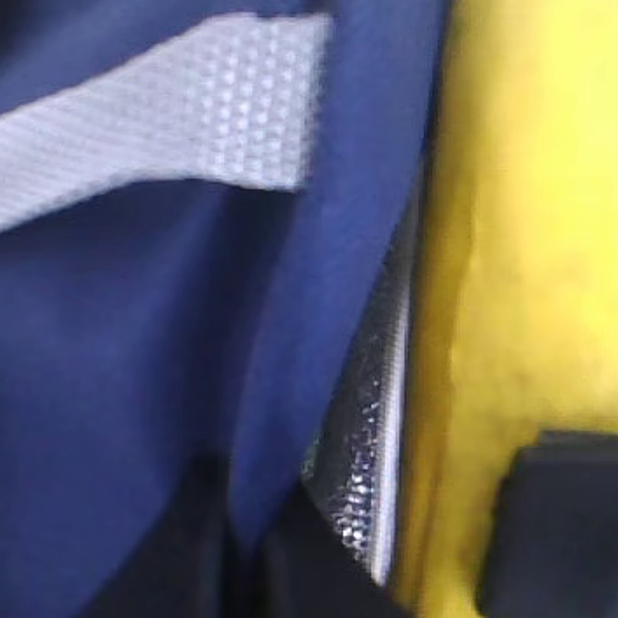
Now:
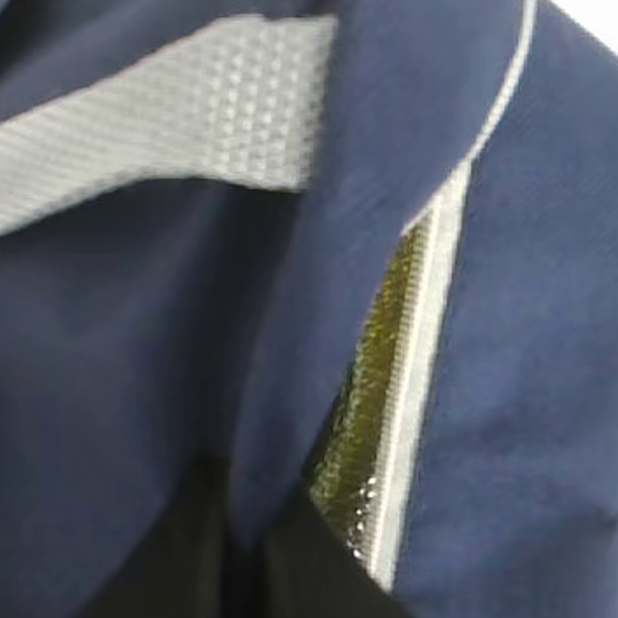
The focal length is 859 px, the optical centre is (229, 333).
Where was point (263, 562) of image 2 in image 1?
on the gripper
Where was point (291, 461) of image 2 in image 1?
moved
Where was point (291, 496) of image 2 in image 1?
on the gripper
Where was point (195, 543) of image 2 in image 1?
on the gripper
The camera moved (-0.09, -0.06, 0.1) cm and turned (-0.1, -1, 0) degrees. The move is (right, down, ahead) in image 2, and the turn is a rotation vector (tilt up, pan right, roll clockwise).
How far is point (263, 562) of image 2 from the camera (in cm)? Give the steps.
Match in image 1: it moves with the camera, so can't triangulate
Depth ≈ 9.2 cm
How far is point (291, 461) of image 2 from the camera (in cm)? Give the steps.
Match in image 1: it moved, so can't triangulate
Depth ≈ 10.0 cm
